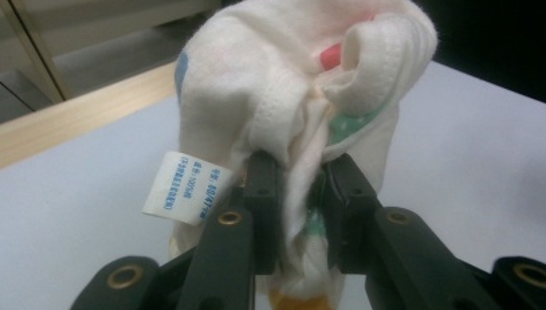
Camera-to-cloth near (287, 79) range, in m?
0.089

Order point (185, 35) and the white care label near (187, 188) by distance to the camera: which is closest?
white care label near (187, 188)

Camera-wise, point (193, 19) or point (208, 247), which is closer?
point (208, 247)

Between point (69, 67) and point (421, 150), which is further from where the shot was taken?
point (69, 67)

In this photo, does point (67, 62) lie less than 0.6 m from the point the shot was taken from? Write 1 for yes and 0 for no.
0

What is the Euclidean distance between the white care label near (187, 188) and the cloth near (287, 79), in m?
0.046

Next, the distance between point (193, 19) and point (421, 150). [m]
1.985

